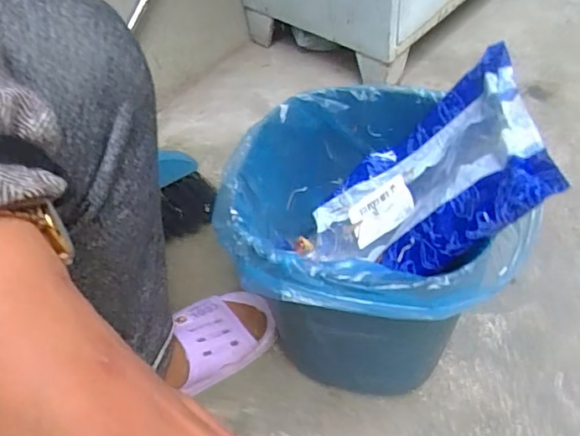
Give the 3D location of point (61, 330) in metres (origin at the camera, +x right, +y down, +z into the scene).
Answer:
(-0.087, 0.043, 0.202)

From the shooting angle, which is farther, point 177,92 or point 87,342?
point 177,92

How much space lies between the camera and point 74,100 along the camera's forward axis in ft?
1.04

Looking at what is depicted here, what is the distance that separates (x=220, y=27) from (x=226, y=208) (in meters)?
0.70

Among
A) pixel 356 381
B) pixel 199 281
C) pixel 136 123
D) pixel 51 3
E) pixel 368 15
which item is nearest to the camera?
pixel 51 3

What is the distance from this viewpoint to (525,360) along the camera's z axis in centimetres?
64.5

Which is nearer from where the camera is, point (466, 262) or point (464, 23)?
point (466, 262)

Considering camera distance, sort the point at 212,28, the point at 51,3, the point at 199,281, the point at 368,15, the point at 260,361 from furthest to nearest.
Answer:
the point at 212,28
the point at 368,15
the point at 199,281
the point at 260,361
the point at 51,3

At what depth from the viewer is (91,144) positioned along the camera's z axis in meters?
0.34

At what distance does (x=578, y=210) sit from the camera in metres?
0.79

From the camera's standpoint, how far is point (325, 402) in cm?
62.8

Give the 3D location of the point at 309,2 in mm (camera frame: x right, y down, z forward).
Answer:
(36, -389, 960)

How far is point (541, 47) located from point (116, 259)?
37.74 inches

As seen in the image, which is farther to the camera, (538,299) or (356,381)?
(538,299)

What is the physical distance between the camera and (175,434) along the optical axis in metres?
0.21

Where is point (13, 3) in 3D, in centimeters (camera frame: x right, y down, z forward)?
(-16.0, -12.4, 30.8)

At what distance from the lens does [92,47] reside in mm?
316

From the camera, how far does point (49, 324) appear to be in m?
0.20

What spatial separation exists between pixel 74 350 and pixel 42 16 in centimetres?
20.7

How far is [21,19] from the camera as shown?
0.996 ft

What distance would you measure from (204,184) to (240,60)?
43.2 centimetres

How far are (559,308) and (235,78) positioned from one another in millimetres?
732

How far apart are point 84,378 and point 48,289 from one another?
0.04 m
